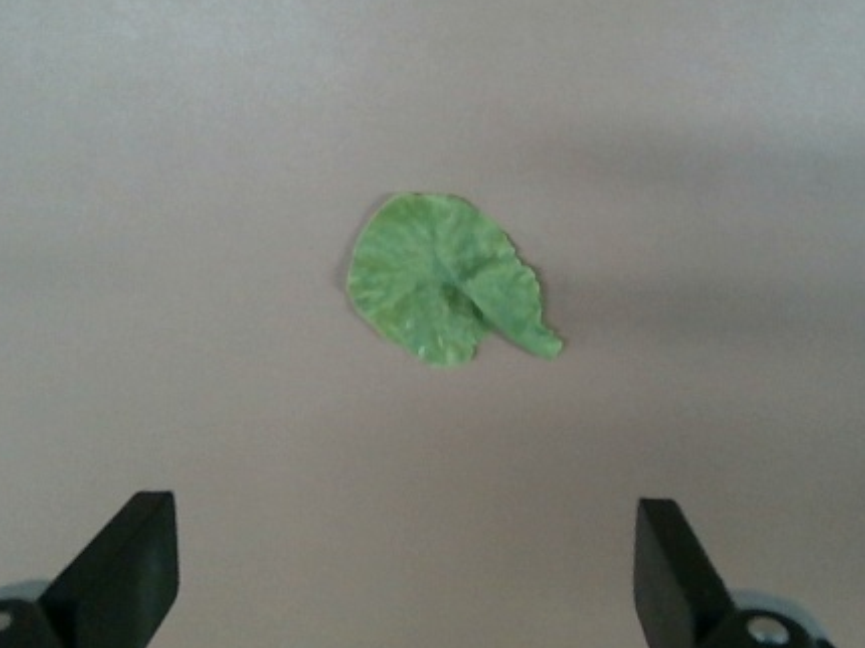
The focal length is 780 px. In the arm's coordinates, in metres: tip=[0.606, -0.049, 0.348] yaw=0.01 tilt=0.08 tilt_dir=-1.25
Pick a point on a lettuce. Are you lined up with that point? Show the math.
Lettuce: at (447, 280)
Spot straight below the gripper: (428, 253)
Error right in the image ≈ 0.012 m
Error up in the image ≈ -0.019 m
Image right, in the arm's axes = (cos(yaw), sin(yaw)) = (cos(0.01), sin(0.01)) = (1.000, 0.010)
Image up, in the arm's axes = (-sin(yaw), cos(yaw)) = (-0.010, 1.000)
Move = error right * image right + error up * image up = 0.012 * (1.000, 0.010) + (-0.019) * (-0.010, 1.000) = (0.012, -0.019) m
Target = tip + move = (0.606, -0.049) + (0.012, -0.019) = (0.618, -0.068) m
Length of the move = sqrt(0.012^2 + (-0.019)^2) = 0.022 m
Lined up (within 0.02 m)? 0.022 >= 0.02, so no
